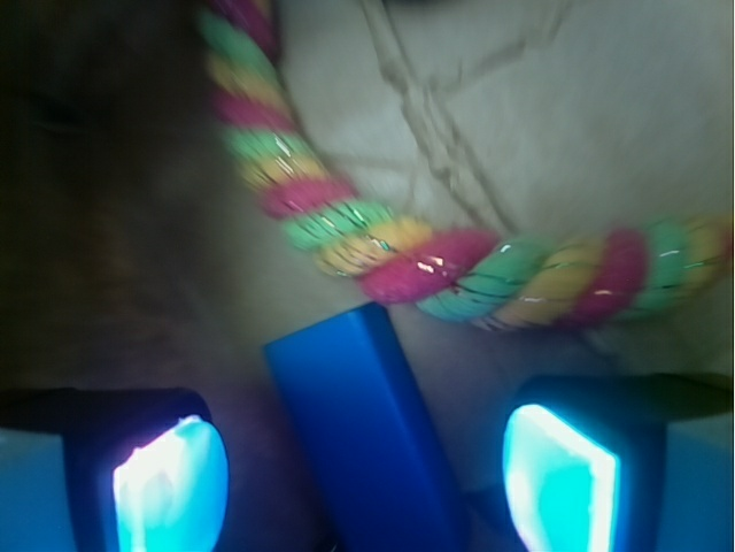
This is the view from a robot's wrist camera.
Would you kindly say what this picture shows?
A blue rectangular block lies between two brightly glowing gripper fingers, with a twisted multicoloured rope curving past its far end.
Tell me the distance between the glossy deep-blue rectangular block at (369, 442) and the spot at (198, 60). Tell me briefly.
Approximately 11.7cm.
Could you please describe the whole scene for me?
A thick twisted rope in pink, green and yellow, with shiny strands, curves across a pale surface marked with branching lines. Below it is a smooth blue block, with a gripper finger glowing cyan on either side. The left side of the view is dark, and the image is somewhat blurry.
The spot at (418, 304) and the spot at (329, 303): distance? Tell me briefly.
Close to 3.7cm.
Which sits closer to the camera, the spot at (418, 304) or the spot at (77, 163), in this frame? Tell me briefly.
The spot at (418, 304), I think.
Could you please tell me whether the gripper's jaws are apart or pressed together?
Apart
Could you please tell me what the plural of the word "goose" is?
Geese
